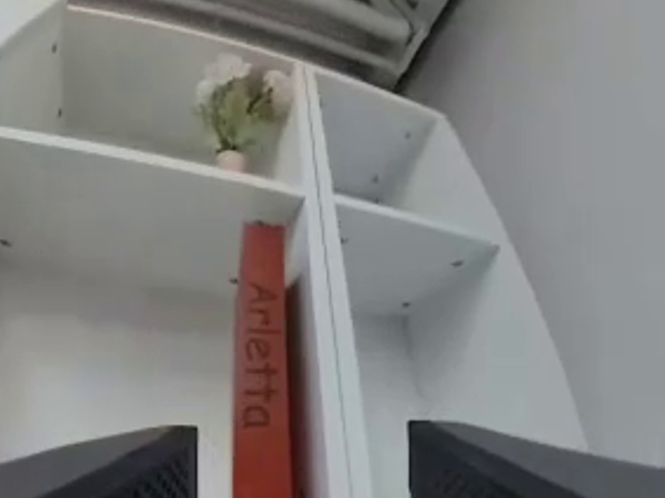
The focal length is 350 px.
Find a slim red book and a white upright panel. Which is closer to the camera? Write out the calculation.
Slim red book: at (264, 386), depth ≈ 22.9 cm
White upright panel: at (330, 346), depth ≈ 27.3 cm
Compare the depths: 22.9 < 27.3
Closer to the camera: slim red book
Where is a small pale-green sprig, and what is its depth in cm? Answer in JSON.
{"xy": [236, 111], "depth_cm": 48.8}
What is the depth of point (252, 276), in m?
0.282
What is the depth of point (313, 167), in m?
0.401
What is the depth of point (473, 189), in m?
0.539
